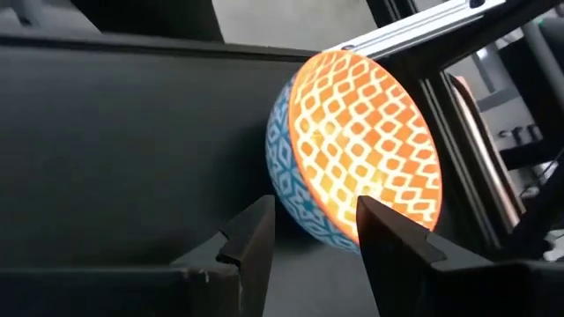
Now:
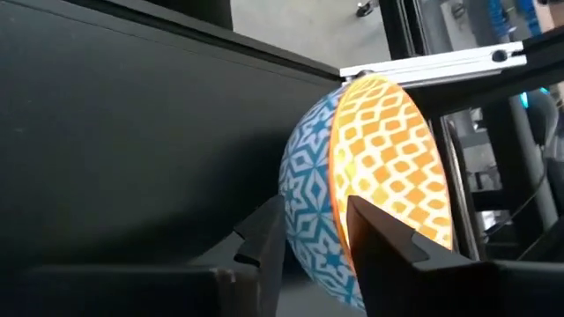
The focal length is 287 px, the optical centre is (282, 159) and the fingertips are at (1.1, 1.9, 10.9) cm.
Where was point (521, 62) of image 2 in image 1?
[499, 1]
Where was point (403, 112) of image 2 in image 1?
[374, 76]
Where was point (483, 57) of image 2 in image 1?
[460, 6]
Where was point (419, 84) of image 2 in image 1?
[402, 46]
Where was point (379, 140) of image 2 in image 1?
[362, 107]
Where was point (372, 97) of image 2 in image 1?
[339, 69]
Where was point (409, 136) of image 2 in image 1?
[387, 98]
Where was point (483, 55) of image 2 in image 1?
[459, 5]
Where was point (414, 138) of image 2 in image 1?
[392, 99]
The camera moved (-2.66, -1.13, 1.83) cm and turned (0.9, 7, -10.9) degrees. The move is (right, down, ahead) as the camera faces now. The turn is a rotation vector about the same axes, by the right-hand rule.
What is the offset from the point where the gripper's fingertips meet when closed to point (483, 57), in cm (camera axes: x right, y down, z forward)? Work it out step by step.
Same point in image 1: (460, 6)
Lens distortion: small
Without the rotation = (460, 6) rotated by (-0.9, -7, 10.9) degrees = (436, 52)
Disparity in x = 436 − 483 = -47 px
Pixels from centre = 436 − 282 = 154 px
Depth = (focal length × move right − pixels from centre × move ahead) / disparity = (287 × (-2.66) − 154 × 1.83) / (-47) = (-763.42 − 281.82) / (-47) = -1045.24 / (-47) = 22.2 cm
Right of the camera ≈ 15.8 cm
Down from the camera ≈ -8.0 cm
From the fingertips = (right, down, depth) − fingertips = (15.8, -8.0, 22.2) − (1.1, 1.9, 10.9) = (14.7, -9.9, 11.3) cm
Would closing now pinch that exact spot? no
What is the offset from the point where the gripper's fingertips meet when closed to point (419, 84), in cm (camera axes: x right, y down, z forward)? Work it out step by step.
Same point in image 1: (402, 46)
Lens distortion: small
Without the rotation = (402, 46) rotated by (-0.9, -7, 10.9) degrees = (380, 76)
Disparity in x = 380 − 419 = -39 px
Pixels from centre = 380 − 282 = 98 px
Depth = (focal length × move right − pixels from centre × move ahead) / disparity = (287 × (-2.66) − 98 × 1.83) / (-39) = (-763.42 − 179.34) / (-39) = -942.76 / (-39) = 24.2 cm
Right of the camera ≈ 11.6 cm
Down from the camera ≈ -6.5 cm
From the fingertips = (right, down, depth) − fingertips = (11.6, -6.5, 24.2) − (1.1, 1.9, 10.9) = (10.5, -8.4, 13.3) cm
Would closing now pinch that exact spot? no
